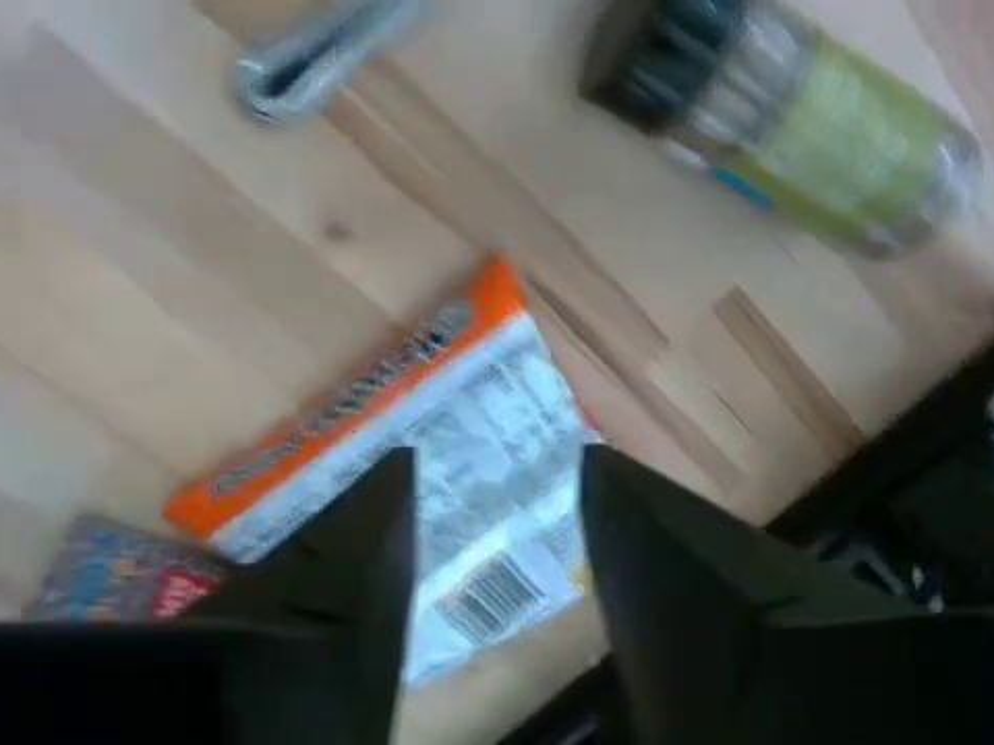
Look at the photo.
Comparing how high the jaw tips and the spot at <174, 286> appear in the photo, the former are lower.
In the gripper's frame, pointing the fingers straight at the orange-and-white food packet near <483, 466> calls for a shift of 0.1 centimeters left and 5.1 centimeters down.
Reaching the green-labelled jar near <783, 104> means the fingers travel 7.4 centimeters right, 5.9 centimeters up and 8.7 centimeters forward.
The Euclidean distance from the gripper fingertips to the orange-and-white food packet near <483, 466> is 11.1 centimeters.
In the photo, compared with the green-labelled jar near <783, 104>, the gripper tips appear lower.
